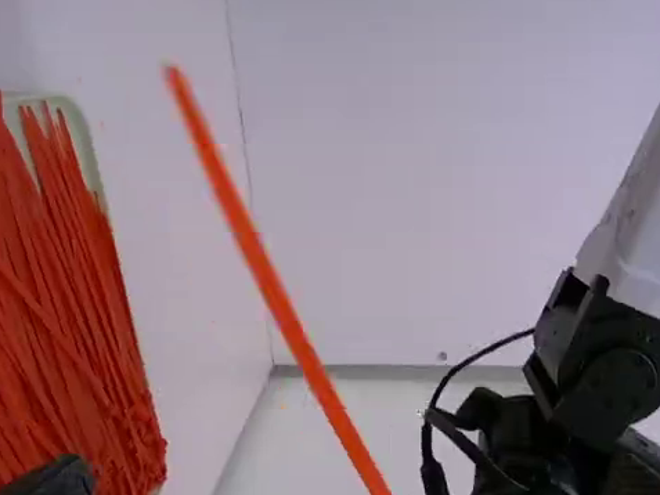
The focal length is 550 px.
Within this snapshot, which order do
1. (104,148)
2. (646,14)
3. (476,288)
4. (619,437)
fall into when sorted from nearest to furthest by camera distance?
(619,437) → (104,148) → (646,14) → (476,288)

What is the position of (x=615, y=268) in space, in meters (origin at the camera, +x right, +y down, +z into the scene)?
(0.146, 0.011, 0.271)

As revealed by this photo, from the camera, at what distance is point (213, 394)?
0.69m

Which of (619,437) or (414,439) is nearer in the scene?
(619,437)

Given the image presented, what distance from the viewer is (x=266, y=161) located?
0.83 m

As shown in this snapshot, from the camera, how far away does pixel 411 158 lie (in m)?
0.81

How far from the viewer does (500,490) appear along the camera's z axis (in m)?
0.26

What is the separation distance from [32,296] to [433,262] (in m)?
0.61

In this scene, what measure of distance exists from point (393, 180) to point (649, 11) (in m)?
0.40

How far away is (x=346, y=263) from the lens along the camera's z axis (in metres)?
0.88

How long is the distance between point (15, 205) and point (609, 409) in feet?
1.21

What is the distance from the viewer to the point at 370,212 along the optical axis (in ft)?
2.76

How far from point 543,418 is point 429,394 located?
2.051 feet

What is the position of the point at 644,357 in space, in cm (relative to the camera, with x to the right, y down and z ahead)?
(15.6, 5.5, 26.0)

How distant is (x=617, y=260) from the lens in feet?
0.89

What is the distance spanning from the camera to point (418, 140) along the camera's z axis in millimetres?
795

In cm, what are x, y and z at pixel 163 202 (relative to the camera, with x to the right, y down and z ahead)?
(-17.0, -4.6, 56.8)

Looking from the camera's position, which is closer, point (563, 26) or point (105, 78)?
point (105, 78)

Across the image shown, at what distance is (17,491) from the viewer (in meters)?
0.08

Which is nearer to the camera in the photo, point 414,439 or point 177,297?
point 177,297

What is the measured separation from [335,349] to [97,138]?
0.58 m

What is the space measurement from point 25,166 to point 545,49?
648 mm

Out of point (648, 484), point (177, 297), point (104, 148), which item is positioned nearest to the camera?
point (648, 484)
